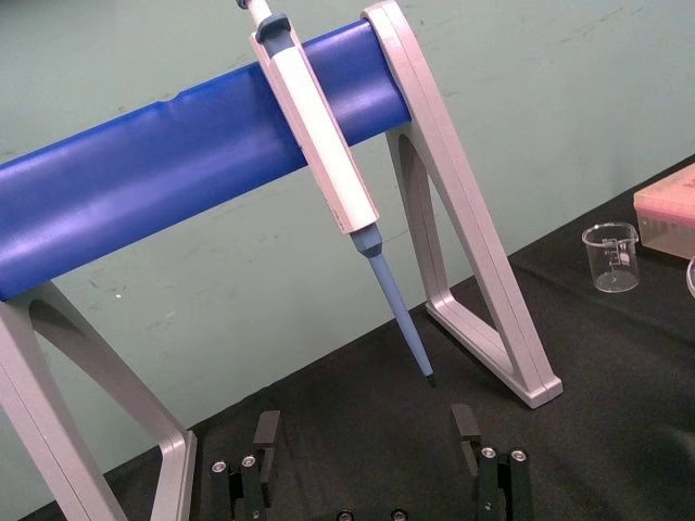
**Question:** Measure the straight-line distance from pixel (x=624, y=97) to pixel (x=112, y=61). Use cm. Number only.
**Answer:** 83.0

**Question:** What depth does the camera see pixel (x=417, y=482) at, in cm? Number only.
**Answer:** 25.7

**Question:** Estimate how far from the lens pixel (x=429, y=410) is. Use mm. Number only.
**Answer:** 306

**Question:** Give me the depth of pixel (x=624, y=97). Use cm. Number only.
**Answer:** 76.7

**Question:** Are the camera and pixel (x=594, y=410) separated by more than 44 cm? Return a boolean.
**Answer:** false

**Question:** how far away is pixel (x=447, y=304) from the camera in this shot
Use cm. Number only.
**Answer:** 38.2

